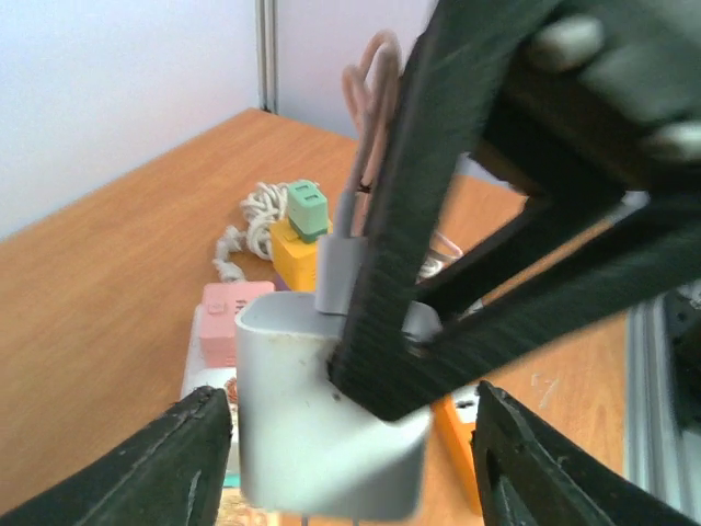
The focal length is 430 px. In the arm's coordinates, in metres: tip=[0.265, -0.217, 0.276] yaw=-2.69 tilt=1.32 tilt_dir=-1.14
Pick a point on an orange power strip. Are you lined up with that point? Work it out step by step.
Orange power strip: at (456, 411)
Where the gripper would land if it went straight down: (349, 411)
Error right in the image ≈ 0.107 m
Error up in the image ≈ 0.143 m
Image right, in the arm's axes = (cos(yaw), sin(yaw)) = (cos(-2.69), sin(-2.69)) = (-0.900, -0.436)
Image up, in the arm's axes = (-sin(yaw), cos(yaw)) = (0.436, -0.900)
Move = error right * image right + error up * image up = 0.107 * (-0.900, -0.436) + 0.143 * (0.436, -0.900) = (-0.034, -0.175) m
New position = tip + move = (0.265, -0.217) + (-0.034, -0.175) = (0.231, -0.392) m
Distance to move = sqrt((-0.034)^2 + (-0.175)^2) = 0.178 m
Lined up (within 0.02 m)? 0.178 >= 0.02, so no
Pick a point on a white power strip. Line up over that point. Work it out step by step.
White power strip: at (200, 375)
Where the gripper would land if it went straight down: (349, 411)
Error right in the image ≈ -0.094 m
Error up in the image ≈ 0.125 m
Image right, in the arm's axes = (cos(yaw), sin(yaw)) = (cos(-2.69), sin(-2.69)) = (-0.900, -0.436)
Image up, in the arm's axes = (-sin(yaw), cos(yaw)) = (0.436, -0.900)
Move = error right * image right + error up * image up = -0.094 * (-0.900, -0.436) + 0.125 * (0.436, -0.900) = (0.139, -0.072) m
New position = tip + move = (0.265, -0.217) + (0.139, -0.072) = (0.404, -0.289) m
Distance to move = sqrt(0.139^2 + (-0.072)^2) = 0.157 m
Lined up before the move (within 0.02 m)? 0.157 >= 0.02, so no
